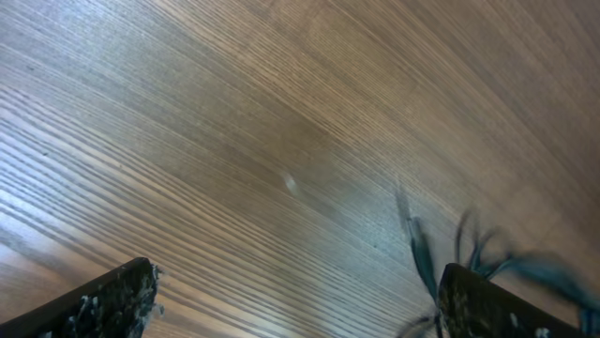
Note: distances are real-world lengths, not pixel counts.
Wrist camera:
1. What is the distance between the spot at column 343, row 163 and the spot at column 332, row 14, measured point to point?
Roughly 15.2 cm
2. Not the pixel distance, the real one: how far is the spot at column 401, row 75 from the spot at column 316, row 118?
Roughly 10.6 cm
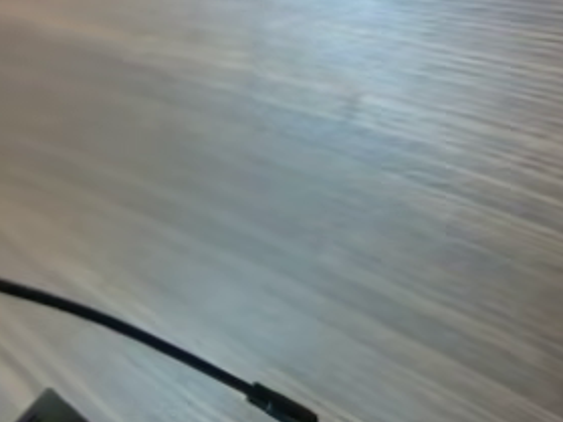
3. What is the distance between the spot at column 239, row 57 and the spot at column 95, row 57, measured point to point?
Roughly 11.3 cm
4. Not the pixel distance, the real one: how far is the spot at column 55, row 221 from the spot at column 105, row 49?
Roughly 12.0 cm
